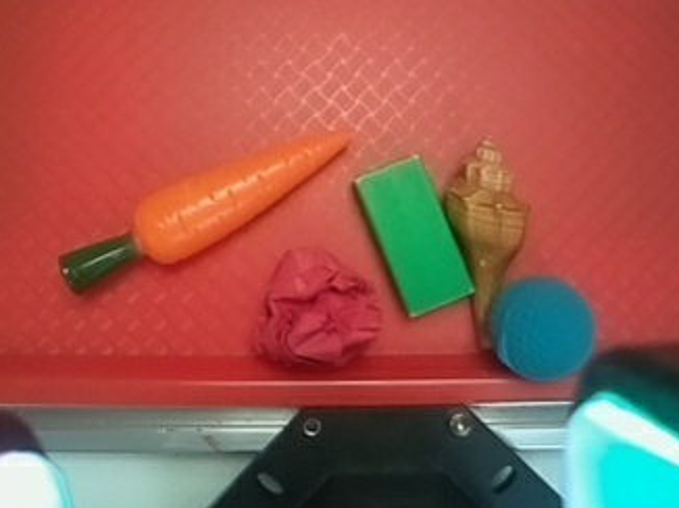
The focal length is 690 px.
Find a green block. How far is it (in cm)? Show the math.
Location: (415, 234)
Opposite edges: (385, 167), (442, 306)
Span in pixels = sqrt((442 - 385)**2 + (306 - 167)**2) = 150 px
True span ~ 6.2 cm
Depth = focal length * true span / span in pixels = 690 * 6.2 / 150 = 28.5 cm
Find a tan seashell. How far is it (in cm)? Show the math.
Location: (484, 223)
Opposite edges: (464, 249), (524, 233)
Span in pixels = sqrt((524 - 464)**2 + (249 - 233)**2) = 62 px
True span ~ 2.5 cm
Depth = focal length * true span / span in pixels = 690 * 2.5 / 62 = 27.8 cm
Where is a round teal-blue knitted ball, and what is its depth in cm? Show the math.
Location: (544, 327)
Opposite edges: (490, 329), (596, 329)
Span in pixels = 596 - 490 = 106 px
True span ~ 4.4 cm
Depth = focal length * true span / span in pixels = 690 * 4.4 / 106 = 28.6 cm
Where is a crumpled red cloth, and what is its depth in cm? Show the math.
Location: (319, 313)
Opposite edges: (265, 298), (379, 322)
Span in pixels = sqrt((379 - 265)**2 + (322 - 298)**2) = 116 px
True span ~ 4.6 cm
Depth = focal length * true span / span in pixels = 690 * 4.6 / 116 = 27.4 cm
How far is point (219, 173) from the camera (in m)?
0.283
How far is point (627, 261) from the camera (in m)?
0.297
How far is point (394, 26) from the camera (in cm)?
30.2
